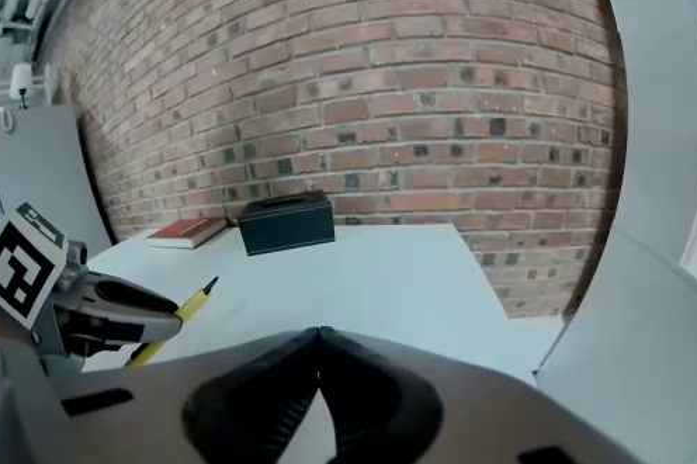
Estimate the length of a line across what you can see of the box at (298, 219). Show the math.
Actual size ≈ 19.4 cm
Opposite edges: (240, 230), (331, 214)
Size in pixels = sqrt((331 - 240)^2 + (230 - 214)^2) = 92 px
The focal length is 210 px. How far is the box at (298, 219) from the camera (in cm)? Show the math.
Distance from the camera = focal length * actual size / size in pixels = 210 * 19.4 / 92 = 44.3 cm
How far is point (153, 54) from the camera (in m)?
0.494
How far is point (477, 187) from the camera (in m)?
0.443
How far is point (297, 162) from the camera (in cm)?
53.5
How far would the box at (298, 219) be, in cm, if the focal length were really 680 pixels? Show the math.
Distance from the camera = focal length * actual size / size in pixels = 680 * 19.4 / 92 = 143.4 cm
